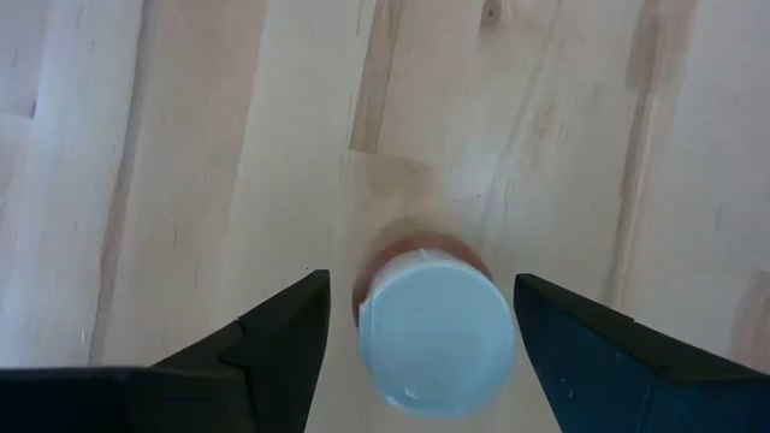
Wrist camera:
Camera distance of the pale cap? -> It's roughly 2.6 inches from the lens.
